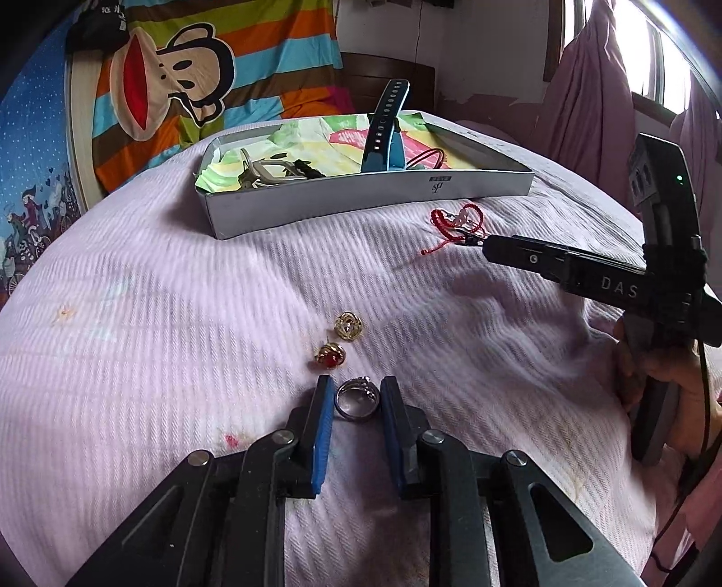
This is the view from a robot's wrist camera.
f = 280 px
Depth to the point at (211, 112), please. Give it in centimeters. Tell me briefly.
Seen from the camera, the point at (211, 112) lies at a depth of 90.5 centimeters.
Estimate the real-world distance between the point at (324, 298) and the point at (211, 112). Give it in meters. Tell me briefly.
The distance of the point at (324, 298) from the point at (211, 112) is about 1.370 meters.
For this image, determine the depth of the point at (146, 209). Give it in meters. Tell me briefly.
From where the picture was taken, the point at (146, 209) is about 0.164 meters away.
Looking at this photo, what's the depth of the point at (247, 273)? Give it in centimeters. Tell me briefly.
Seen from the camera, the point at (247, 273) lies at a depth of 14.7 centimeters.
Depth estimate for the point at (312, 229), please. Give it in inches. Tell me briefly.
The estimated depth of the point at (312, 229) from the camera is 7.2 inches.
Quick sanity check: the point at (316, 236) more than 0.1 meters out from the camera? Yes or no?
yes
